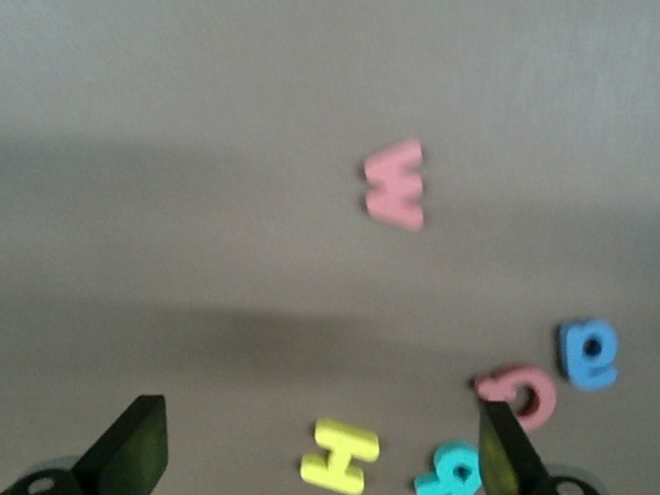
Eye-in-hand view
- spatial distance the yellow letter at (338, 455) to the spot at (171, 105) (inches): 6.9
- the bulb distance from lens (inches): not in frame
